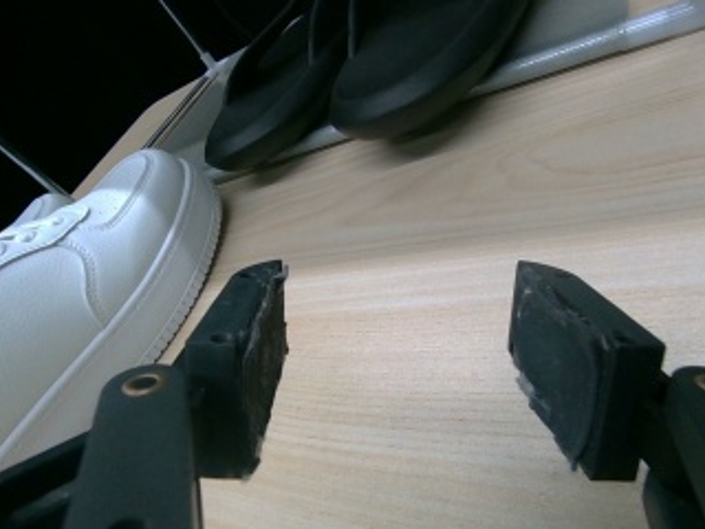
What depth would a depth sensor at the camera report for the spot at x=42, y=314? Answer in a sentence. That's 21.1 cm.
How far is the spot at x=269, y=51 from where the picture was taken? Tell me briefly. About 37.3 cm.
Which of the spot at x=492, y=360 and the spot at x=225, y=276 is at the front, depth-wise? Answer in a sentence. Pretty sure it's the spot at x=492, y=360.
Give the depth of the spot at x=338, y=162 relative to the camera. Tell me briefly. Somewhere near 27.2 cm.
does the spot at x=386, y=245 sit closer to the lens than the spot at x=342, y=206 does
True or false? True.
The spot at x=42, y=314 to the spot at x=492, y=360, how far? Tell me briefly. roughly 19.1 cm
